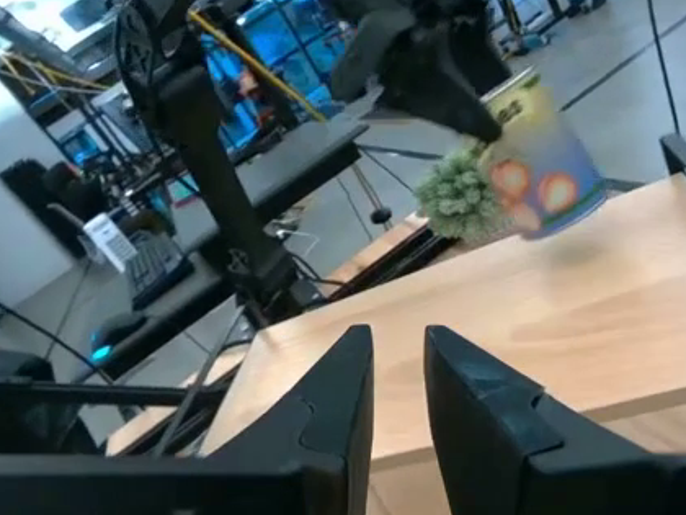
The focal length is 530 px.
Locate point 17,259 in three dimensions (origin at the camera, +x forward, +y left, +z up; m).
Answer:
(4.957, 3.028, -0.015)

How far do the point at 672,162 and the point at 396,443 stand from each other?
0.905ft

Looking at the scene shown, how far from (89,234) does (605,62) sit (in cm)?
349.1

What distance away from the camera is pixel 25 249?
4967 mm

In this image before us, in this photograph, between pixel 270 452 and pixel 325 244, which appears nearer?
pixel 270 452

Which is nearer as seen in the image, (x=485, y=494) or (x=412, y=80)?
(x=485, y=494)

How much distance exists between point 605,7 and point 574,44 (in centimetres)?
72.6

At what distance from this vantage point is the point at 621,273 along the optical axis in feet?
1.081

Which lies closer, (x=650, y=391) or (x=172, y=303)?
(x=650, y=391)

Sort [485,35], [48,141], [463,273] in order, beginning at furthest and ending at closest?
1. [48,141]
2. [463,273]
3. [485,35]

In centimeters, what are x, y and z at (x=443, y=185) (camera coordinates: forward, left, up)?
(67.8, -12.9, 9.2)

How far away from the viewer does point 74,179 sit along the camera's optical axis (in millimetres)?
4508

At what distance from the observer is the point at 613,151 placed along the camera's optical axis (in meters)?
2.456

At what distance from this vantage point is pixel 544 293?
353mm

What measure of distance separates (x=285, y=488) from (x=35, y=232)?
572.0cm

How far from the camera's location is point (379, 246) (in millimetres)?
889

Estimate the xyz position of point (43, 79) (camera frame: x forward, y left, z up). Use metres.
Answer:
(4.586, 2.588, 1.540)

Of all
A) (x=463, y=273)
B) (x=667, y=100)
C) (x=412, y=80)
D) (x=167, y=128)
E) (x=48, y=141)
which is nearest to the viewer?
(x=412, y=80)

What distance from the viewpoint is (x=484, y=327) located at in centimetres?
35.9

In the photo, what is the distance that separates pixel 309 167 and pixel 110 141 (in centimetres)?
379.8

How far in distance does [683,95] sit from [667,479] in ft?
10.324

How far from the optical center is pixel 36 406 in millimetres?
685

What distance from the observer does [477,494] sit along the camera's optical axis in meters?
0.074
